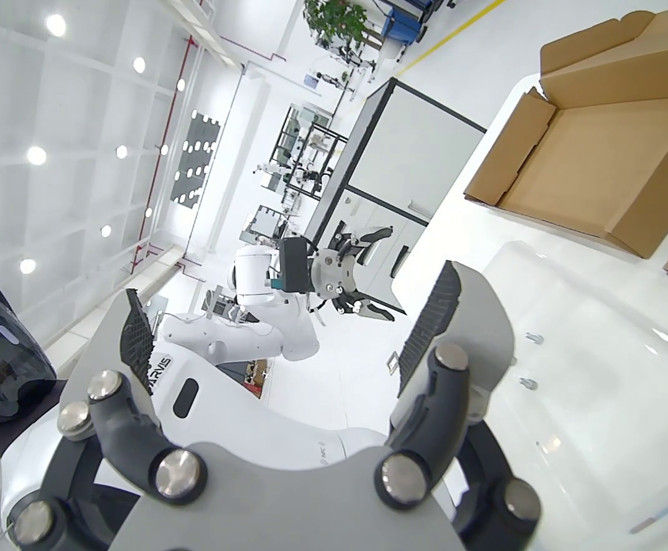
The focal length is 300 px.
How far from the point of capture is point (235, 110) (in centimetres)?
535.0

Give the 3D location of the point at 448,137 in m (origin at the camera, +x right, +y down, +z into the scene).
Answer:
(0.396, -0.483, 1.087)

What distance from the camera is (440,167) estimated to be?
1.130m

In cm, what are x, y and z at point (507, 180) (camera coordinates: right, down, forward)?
(33.0, -18.0, 60.1)

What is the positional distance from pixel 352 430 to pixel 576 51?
0.760 metres

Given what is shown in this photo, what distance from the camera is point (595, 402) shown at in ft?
1.104

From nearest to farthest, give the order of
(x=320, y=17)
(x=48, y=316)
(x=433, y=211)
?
(x=433, y=211) < (x=48, y=316) < (x=320, y=17)

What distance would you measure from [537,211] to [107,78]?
16.063ft

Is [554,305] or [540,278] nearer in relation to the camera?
[554,305]

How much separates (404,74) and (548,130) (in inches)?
199.13

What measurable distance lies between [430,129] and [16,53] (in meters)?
3.775

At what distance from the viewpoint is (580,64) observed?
475mm

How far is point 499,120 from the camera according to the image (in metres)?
0.746

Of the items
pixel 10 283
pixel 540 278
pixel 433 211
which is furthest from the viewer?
pixel 10 283

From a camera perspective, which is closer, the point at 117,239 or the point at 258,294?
the point at 258,294

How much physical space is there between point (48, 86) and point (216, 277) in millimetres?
4078

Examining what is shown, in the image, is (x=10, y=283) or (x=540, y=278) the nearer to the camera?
(x=540, y=278)

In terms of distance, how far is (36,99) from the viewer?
256.9cm

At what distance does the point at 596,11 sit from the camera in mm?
1496

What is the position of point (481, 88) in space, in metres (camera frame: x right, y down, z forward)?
(1.127, -1.430, 2.362)

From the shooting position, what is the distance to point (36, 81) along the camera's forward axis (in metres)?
2.498

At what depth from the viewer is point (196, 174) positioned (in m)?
5.540

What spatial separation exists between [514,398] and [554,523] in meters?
0.145
